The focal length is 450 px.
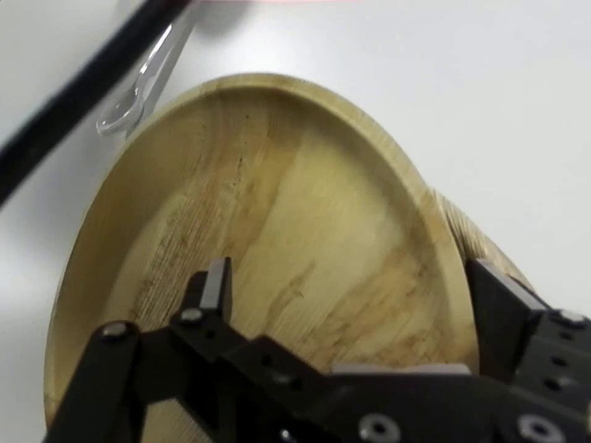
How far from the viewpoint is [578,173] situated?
0.213 metres

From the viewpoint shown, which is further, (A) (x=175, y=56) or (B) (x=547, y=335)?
(A) (x=175, y=56)

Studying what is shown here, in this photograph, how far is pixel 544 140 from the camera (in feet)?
0.739

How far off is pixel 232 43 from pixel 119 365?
343mm

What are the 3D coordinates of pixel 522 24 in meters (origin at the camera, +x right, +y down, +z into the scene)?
(0.120, -0.104, 0.247)

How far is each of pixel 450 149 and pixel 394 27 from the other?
0.322ft

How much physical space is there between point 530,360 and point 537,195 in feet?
0.480

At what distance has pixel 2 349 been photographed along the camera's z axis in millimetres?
455

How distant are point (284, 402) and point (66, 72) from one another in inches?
23.80

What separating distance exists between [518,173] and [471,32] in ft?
0.299

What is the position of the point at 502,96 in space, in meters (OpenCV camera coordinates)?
(0.107, -0.065, 0.242)

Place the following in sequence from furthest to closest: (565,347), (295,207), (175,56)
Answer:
(175,56) > (295,207) > (565,347)

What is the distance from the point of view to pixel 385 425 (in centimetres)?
7.3

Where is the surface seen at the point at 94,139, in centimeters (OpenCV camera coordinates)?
(-21.5, -8.7, 47.0)

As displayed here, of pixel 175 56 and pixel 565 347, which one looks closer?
pixel 565 347

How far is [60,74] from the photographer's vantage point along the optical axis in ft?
1.874

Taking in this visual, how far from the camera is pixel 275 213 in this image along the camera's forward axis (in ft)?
0.702

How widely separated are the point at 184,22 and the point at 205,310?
1.291 ft

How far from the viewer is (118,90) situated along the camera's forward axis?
46.6cm

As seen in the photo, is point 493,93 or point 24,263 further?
point 24,263

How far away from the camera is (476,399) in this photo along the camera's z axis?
84mm

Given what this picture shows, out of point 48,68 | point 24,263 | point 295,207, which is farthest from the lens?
point 48,68

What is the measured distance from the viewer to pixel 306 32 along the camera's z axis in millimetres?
338
